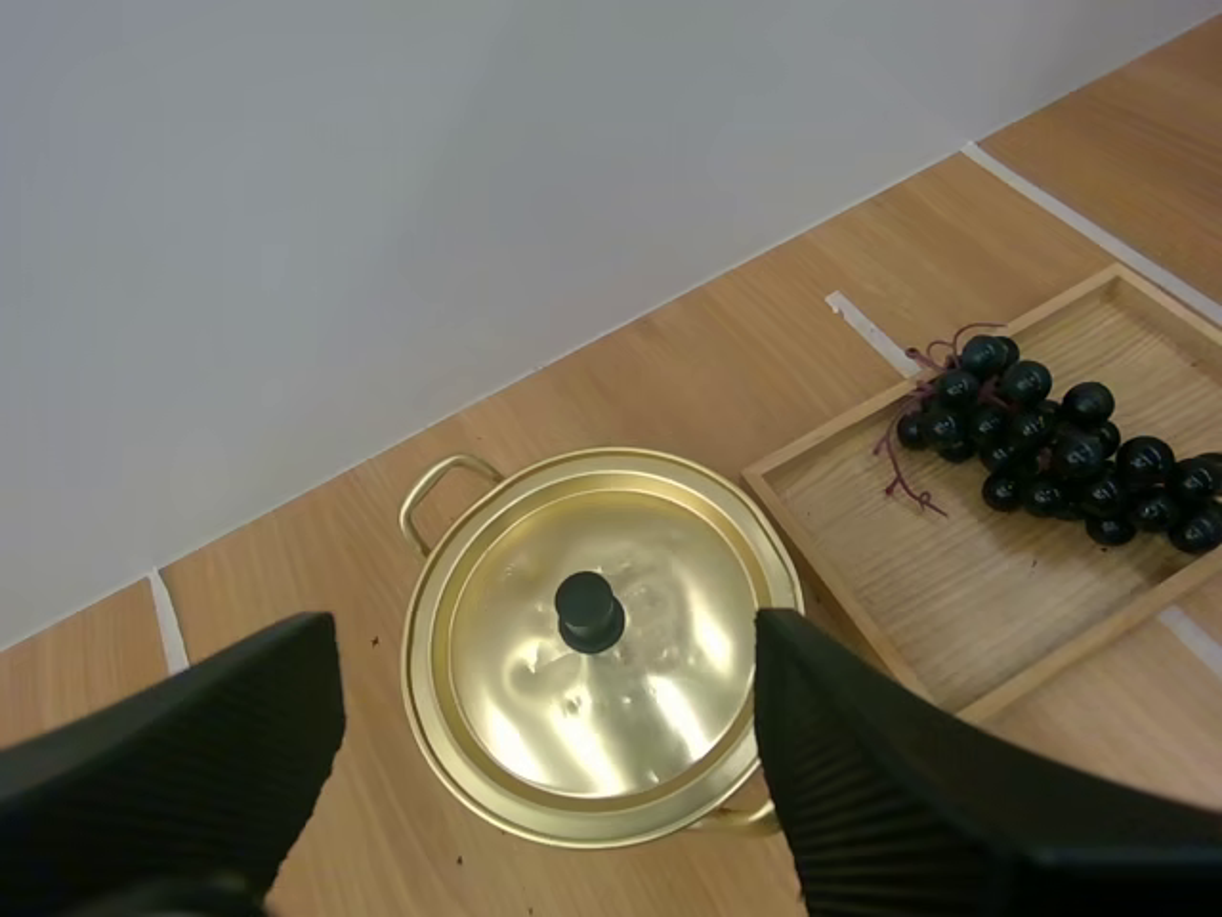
Prompt: To grasp the black knob at x=587, y=606, what opening width is needed? Use a full sentence.
Response: Width-wise, the black knob at x=587, y=606 comes in at 27 mm.

Prompt: Could you estimate how far the black knob at x=587, y=606 is from the camera? Use a full sentence.
Response: From the lens, the black knob at x=587, y=606 is about 287 mm away.

